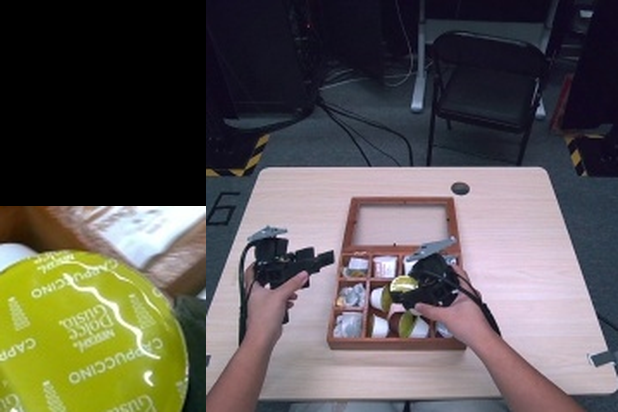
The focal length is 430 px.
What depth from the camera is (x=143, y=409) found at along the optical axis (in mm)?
83

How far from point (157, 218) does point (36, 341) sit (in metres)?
0.10

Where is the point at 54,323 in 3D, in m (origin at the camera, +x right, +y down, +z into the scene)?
(-0.010, 0.003, 0.083)

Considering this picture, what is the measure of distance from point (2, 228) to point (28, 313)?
0.286ft

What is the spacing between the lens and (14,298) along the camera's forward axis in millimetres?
84

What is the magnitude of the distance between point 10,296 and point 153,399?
3.3 centimetres

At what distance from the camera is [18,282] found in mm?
85

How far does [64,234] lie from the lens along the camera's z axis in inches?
5.97

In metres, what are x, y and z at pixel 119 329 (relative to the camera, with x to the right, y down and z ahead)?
(0.003, 0.004, 0.084)

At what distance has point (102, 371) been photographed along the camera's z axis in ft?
0.27

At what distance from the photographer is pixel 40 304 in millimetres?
84

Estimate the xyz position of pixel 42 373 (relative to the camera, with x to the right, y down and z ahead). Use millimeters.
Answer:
(-12, 12, 81)

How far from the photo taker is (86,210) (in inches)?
6.81

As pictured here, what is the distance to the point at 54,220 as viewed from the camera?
0.15 meters

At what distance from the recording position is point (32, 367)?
0.266 feet
